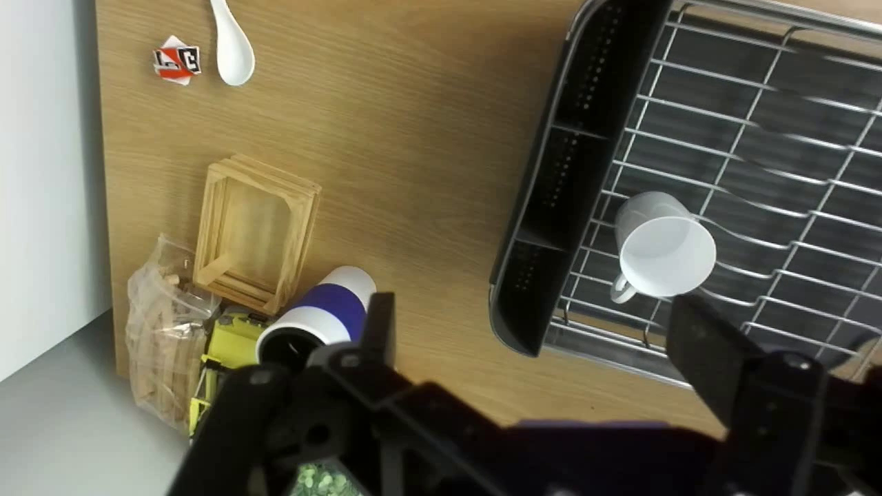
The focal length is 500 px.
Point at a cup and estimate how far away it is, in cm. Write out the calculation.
Location: (666, 254)
Endpoints: (617, 247), (716, 247)
Size in the image = 716 - 617 = 99 px
True size: about 7.7 cm
Depth = focal length * true size / size in the image = 500 * 7.7 / 99 = 38.9 cm
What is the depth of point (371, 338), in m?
0.127
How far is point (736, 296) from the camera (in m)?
0.521
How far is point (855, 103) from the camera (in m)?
0.427
